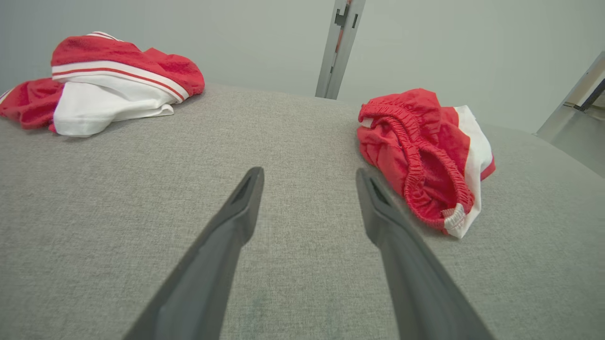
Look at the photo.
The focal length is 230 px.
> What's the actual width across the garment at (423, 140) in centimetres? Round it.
16 cm
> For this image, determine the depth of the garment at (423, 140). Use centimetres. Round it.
26 cm
